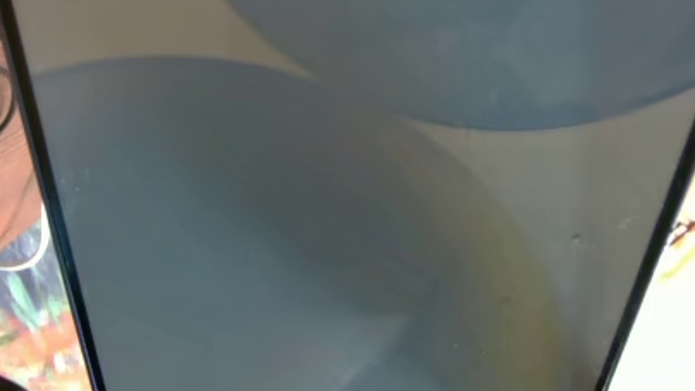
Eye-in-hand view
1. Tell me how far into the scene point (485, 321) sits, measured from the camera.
roughly 7.3 centimeters
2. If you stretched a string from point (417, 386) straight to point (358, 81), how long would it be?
roughly 4.3 centimeters
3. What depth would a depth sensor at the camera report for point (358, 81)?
roughly 6.1 centimeters
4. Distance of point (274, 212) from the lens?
roughly 6.7 centimeters
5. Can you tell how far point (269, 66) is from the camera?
roughly 6.1 centimeters
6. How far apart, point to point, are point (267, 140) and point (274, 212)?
roughly 0.9 centimeters
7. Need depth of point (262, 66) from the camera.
roughly 6.1 centimeters
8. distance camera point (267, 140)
roughly 6.4 centimeters
